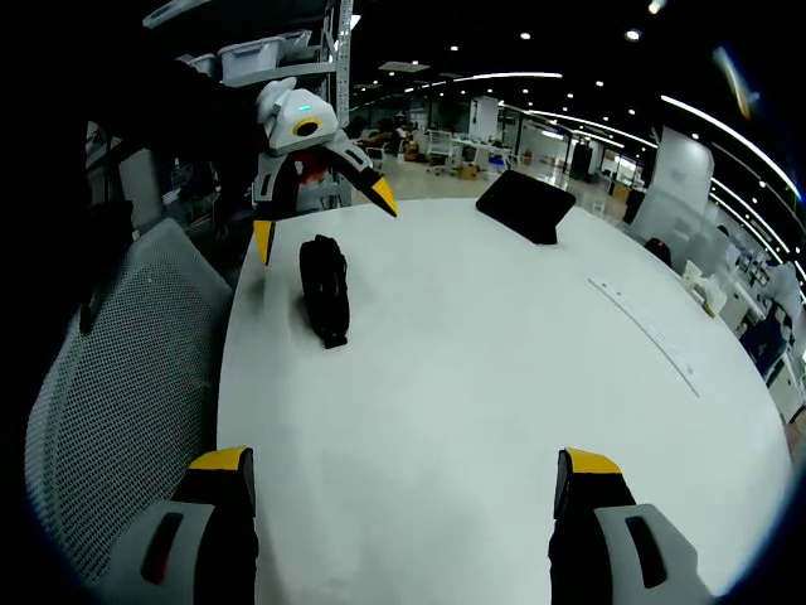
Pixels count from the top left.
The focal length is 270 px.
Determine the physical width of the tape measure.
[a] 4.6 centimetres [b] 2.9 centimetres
a
